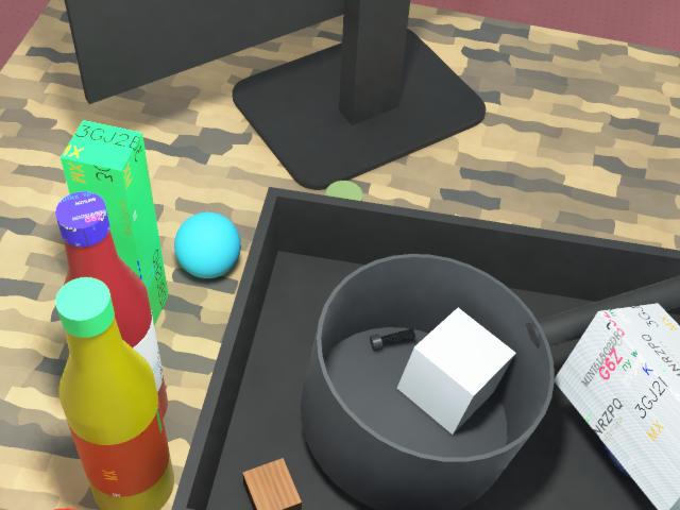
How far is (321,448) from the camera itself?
2.323 feet

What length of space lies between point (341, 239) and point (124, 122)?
27.5cm

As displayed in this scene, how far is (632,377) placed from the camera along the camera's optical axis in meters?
0.676

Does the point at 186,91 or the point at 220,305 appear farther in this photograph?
the point at 186,91

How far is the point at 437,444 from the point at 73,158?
33.8 centimetres

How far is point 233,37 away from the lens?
84.3cm

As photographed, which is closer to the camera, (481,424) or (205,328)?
(481,424)

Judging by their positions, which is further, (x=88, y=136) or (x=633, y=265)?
(x=633, y=265)

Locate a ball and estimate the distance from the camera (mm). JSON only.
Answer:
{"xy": [207, 244], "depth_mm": 818}

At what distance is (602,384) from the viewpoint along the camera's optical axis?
0.698m

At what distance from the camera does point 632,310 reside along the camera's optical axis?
0.712 meters

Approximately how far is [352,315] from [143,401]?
0.667 feet

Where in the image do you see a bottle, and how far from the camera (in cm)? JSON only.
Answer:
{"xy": [112, 405], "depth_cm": 60.3}

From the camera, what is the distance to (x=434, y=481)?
662 mm

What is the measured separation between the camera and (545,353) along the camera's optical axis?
70.7 centimetres

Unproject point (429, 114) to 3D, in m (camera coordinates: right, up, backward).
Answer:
(0.090, 0.141, -0.987)

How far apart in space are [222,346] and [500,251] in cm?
25.3

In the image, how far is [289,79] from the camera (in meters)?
1.012

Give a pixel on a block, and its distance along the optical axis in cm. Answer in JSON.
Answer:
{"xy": [455, 370], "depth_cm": 72.1}

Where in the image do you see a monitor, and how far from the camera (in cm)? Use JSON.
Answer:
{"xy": [295, 90], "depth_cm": 100.1}

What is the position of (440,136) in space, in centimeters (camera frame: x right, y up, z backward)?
(9.9, 11.6, -96.9)
